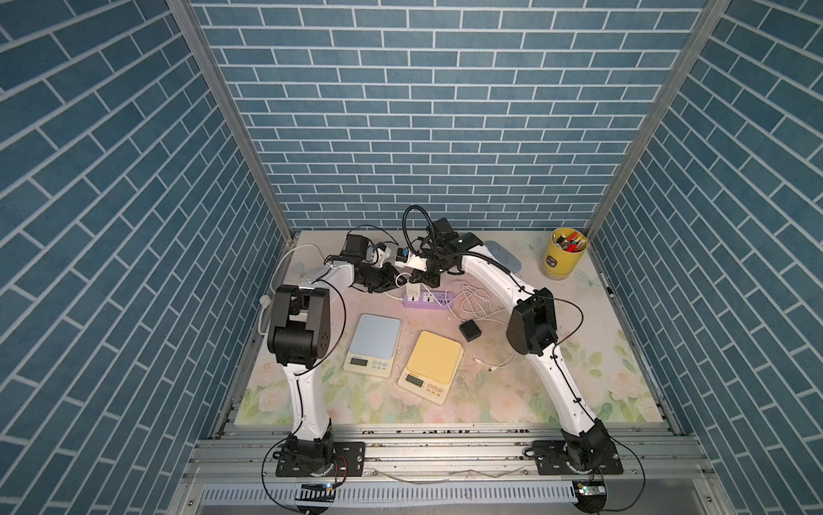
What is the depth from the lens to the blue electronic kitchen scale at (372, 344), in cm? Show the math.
True size ≈ 17.1 cm
Edges: (366, 374), (378, 315)
Size in the image = √((378 - 366)² + (374 - 315)²) = 60 px
Focal length ≈ 320 px
Depth = focal length · true size / size in the image = 320 · 17.1 / 60 = 91.2 cm
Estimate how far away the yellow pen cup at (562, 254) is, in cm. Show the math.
True size ≈ 12.5 cm
Edges: (545, 247), (580, 260)
Size in the image = √((580 - 545)² + (260 - 247)²) = 37 px
Depth = focal length · true size / size in the image = 320 · 12.5 / 37 = 108.1 cm
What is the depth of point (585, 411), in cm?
66.1
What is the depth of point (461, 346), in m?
0.912
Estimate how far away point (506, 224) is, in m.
1.244
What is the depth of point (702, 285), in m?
0.764
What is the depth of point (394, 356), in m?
0.904
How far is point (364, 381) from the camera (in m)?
0.875
